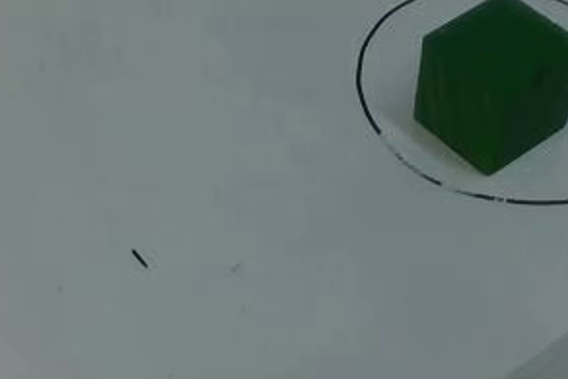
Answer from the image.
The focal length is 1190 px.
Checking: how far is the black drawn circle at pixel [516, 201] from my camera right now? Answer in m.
0.517
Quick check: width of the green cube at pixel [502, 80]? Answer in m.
0.073
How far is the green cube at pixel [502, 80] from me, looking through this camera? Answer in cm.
49.7
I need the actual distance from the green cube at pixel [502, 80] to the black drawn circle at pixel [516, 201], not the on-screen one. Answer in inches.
2.1
